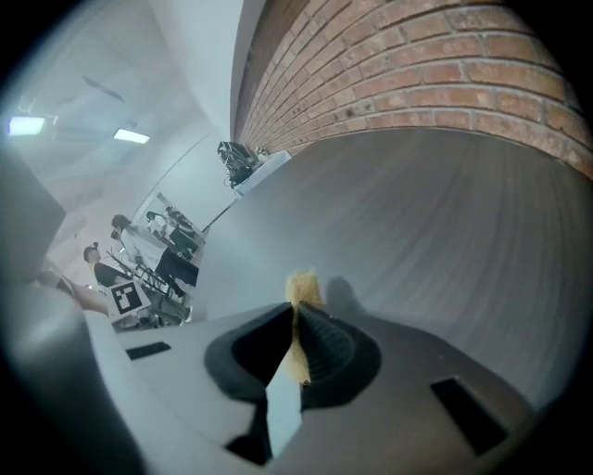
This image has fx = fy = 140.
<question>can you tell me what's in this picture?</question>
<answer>a fisheye view of dark gripper fingers holding a small yellowish piece over a grey surface, with a wall along the top right and people in a bright room on the left.</answer>
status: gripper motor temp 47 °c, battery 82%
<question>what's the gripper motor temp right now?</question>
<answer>the gripper motor is at 47 °c.</answer>
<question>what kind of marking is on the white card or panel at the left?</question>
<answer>a black and white square marker pattern</answer>
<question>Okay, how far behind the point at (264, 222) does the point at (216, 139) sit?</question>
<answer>2494 millimetres.</answer>
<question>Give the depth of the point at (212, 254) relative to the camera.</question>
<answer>427 millimetres.</answer>
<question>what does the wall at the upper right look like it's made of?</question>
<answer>it looks like it's made of reddish-brown bricks.</answer>
